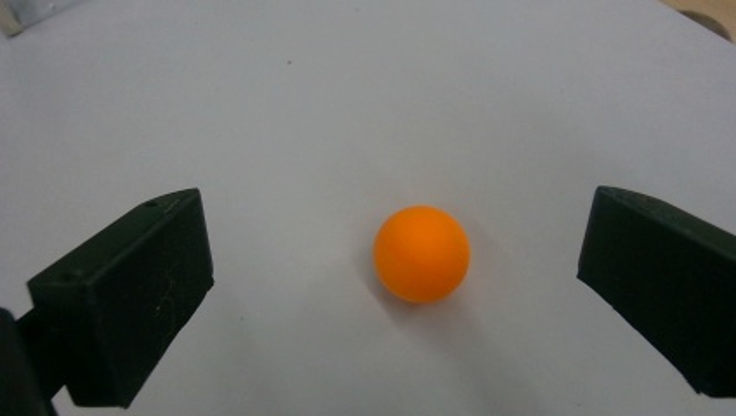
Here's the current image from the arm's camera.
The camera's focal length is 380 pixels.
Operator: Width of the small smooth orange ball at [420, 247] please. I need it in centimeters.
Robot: About 4 cm.
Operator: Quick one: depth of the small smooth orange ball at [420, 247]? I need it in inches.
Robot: About 6 in.
